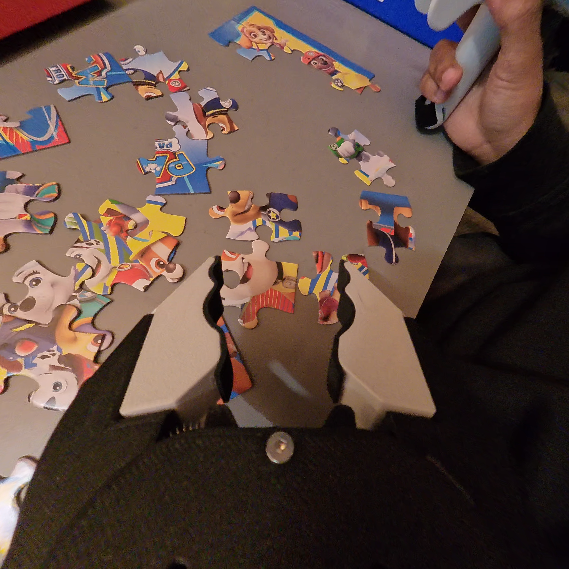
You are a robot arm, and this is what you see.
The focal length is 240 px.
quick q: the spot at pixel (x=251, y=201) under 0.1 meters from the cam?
Nope.

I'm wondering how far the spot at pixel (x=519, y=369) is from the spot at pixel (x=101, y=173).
0.346 meters.

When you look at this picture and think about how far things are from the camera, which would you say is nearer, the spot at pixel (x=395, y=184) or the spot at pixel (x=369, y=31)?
The spot at pixel (x=395, y=184).

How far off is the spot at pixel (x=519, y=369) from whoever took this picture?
0.171 meters.

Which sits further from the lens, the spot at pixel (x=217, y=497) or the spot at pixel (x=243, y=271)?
The spot at pixel (x=243, y=271).

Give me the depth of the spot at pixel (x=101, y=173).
0.188 meters.

